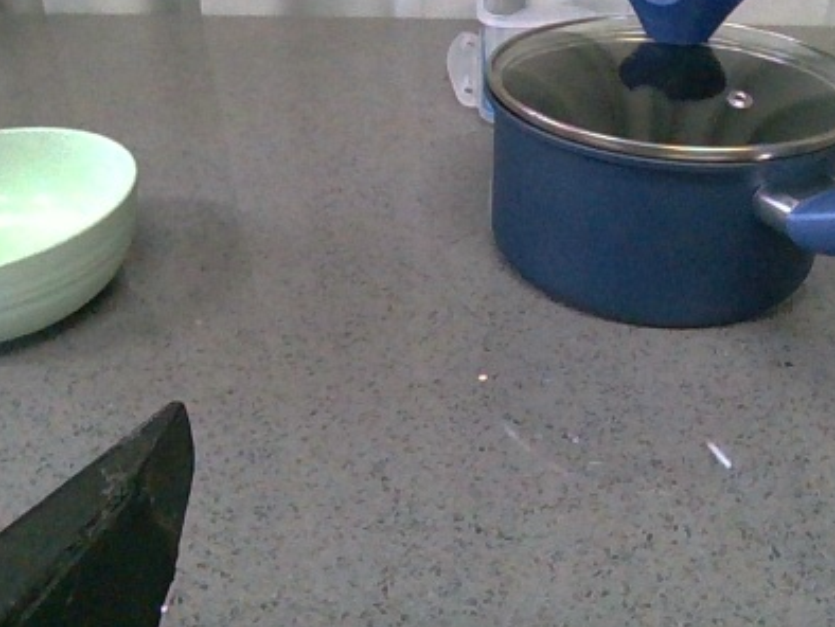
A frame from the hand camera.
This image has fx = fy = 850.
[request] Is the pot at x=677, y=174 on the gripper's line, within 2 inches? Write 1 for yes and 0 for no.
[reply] 0
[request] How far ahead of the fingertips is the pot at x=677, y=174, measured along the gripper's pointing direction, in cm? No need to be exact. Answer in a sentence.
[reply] Moving straight along its axis, the tool tip reaches the level of the pot at x=677, y=174 after 22 centimeters.
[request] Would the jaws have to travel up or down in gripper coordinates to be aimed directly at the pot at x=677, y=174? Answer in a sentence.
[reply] In the tool frame, the vertical direction toward the pot at x=677, y=174 is down.
